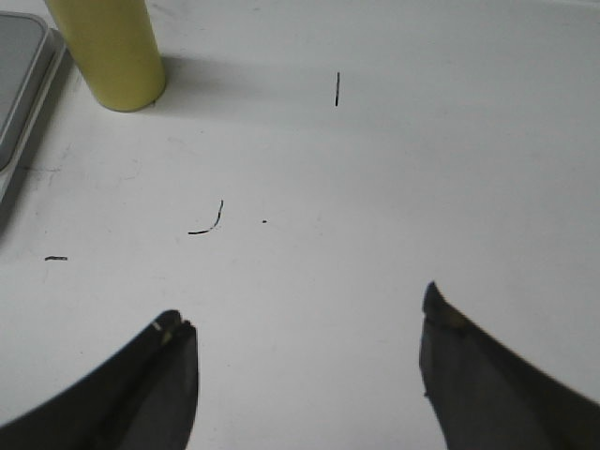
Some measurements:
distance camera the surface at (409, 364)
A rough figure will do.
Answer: ~31 cm
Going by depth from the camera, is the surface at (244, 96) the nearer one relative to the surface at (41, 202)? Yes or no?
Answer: No
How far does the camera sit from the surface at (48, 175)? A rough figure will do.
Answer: ~36 cm
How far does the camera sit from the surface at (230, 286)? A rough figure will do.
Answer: ~32 cm
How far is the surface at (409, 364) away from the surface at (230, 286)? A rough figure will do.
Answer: ~13 cm
